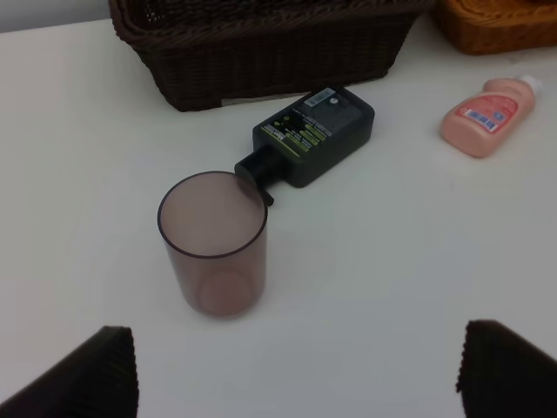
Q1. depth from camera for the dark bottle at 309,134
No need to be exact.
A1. 46 cm

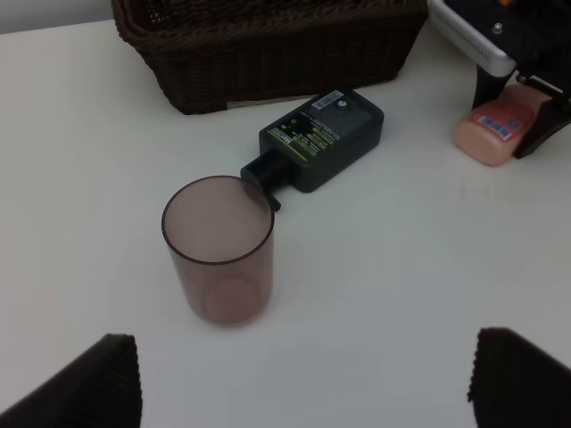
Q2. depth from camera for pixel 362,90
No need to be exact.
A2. 56 cm

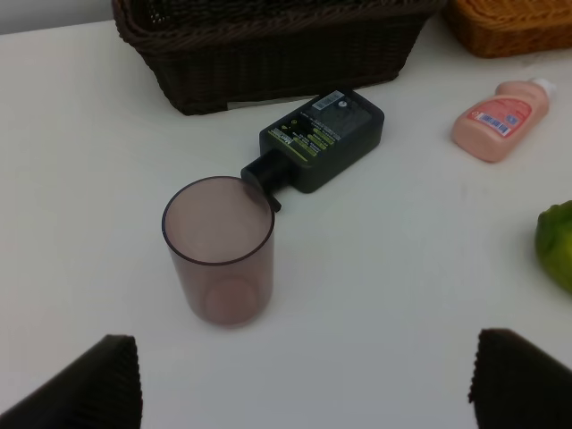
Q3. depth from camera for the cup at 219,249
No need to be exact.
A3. 39 cm

